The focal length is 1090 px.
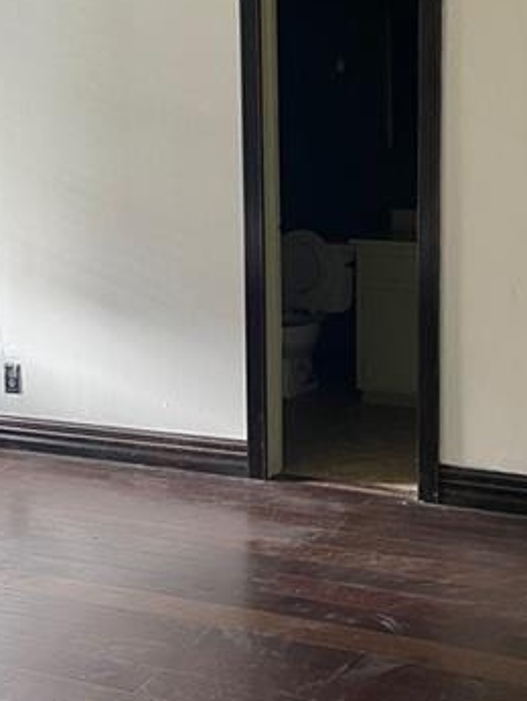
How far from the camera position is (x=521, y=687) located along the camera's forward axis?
271 cm

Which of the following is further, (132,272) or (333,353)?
(333,353)

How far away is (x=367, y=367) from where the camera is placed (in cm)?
511

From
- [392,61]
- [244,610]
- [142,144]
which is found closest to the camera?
[244,610]

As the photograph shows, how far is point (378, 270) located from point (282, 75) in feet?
3.86

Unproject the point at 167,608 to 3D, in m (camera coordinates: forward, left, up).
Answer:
(3.22, 0.26, -0.71)

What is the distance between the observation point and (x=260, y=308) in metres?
4.07

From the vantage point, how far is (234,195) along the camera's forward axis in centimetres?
403

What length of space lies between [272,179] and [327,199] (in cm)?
160

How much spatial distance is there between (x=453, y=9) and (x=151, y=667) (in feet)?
7.24

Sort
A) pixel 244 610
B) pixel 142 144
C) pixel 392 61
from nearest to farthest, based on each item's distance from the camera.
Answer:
pixel 244 610
pixel 142 144
pixel 392 61

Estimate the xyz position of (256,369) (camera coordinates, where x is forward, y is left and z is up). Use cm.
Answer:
(412, 2, -7)

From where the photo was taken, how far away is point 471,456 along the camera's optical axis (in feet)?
12.4

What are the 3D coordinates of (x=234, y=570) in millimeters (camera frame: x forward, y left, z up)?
(3446, 81, -657)

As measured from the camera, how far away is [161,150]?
4133mm

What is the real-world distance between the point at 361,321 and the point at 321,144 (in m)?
1.02

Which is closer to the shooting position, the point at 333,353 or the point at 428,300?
the point at 428,300

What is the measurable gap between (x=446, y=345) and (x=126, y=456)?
4.65ft

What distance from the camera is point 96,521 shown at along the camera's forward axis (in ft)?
12.8

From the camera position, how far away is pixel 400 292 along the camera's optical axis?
4953 millimetres

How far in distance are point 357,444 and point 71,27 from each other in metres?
2.02

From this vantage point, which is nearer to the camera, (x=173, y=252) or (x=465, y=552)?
(x=465, y=552)

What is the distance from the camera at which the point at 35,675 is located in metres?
2.92
